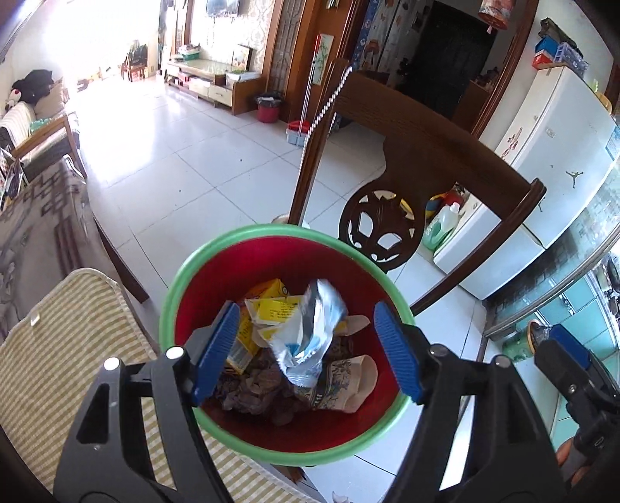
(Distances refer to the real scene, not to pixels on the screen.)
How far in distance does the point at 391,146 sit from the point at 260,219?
1.039 metres

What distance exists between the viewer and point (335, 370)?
9.37 inches

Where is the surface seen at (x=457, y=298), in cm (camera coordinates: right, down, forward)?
(94.4, 35.5, 126.8)

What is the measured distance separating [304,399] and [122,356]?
214 mm

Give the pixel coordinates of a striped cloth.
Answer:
(57, 368)

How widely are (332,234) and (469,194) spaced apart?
1007 millimetres

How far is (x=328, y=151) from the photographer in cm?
190.9

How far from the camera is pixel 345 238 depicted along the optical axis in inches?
19.70

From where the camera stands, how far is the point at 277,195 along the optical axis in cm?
146.2

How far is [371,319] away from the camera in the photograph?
0.910 ft

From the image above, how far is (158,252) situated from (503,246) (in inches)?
73.28

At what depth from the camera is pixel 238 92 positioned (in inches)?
75.44

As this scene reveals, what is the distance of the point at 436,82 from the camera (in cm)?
252.1

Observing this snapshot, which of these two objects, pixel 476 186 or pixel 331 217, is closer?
pixel 476 186

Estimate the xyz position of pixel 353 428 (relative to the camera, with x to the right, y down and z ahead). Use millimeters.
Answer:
(42, 172, 168)

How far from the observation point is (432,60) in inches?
92.52

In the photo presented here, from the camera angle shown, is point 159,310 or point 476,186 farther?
point 159,310

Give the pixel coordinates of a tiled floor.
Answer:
[194,154]

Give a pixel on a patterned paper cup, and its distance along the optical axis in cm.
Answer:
(348, 375), 22.8 cm

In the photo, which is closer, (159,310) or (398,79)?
(159,310)
